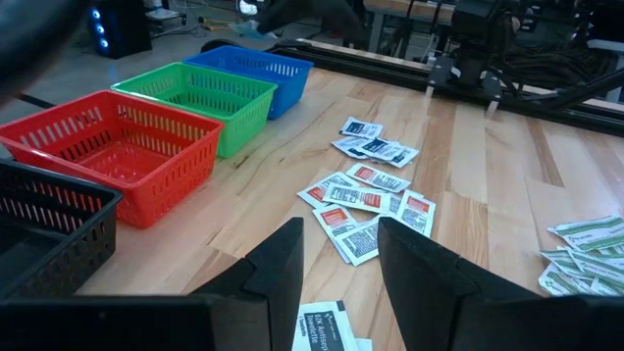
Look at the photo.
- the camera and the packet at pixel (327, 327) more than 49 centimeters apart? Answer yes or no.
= No
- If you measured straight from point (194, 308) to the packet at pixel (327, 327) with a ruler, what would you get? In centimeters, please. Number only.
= 18.9
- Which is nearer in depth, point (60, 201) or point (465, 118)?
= point (60, 201)
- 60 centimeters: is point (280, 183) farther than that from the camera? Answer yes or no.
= No
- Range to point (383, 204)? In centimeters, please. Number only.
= 30.5
